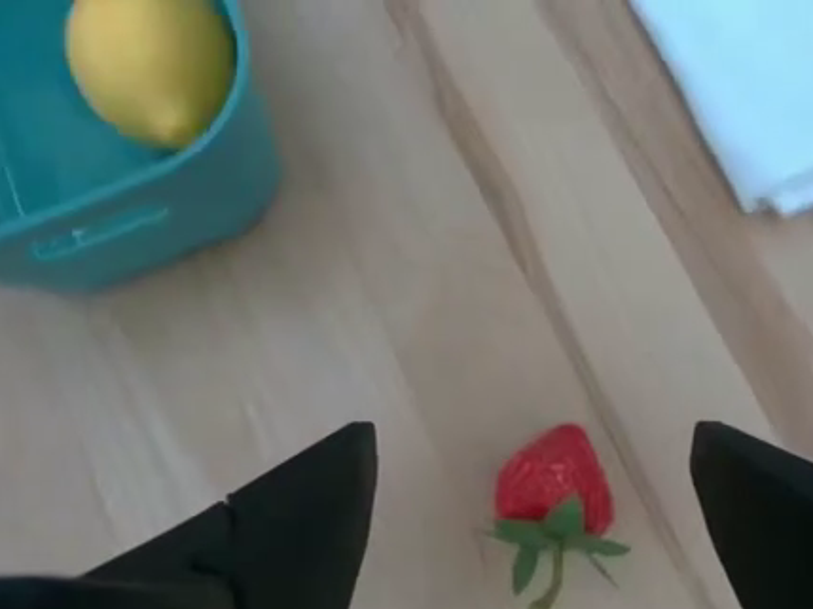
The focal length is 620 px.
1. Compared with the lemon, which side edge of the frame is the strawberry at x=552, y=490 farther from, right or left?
left
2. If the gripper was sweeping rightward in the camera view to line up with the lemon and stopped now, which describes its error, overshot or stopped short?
overshot
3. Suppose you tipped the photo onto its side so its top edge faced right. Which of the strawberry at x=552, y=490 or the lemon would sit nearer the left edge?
the strawberry
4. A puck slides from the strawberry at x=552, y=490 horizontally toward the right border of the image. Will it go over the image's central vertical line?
no
